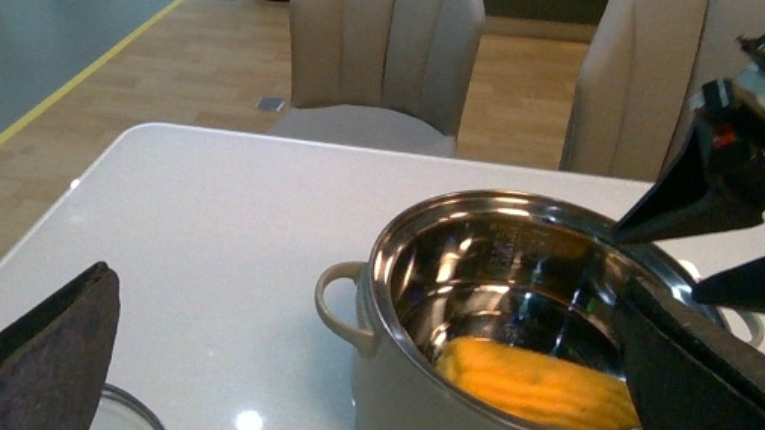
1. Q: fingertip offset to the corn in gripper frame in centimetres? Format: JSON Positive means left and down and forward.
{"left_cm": -13.3, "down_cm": 23.0, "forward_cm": 16.9}
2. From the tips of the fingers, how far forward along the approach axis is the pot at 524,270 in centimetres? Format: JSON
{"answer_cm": 31.7}
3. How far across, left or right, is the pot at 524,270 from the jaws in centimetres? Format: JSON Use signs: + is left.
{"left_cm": -17.3}
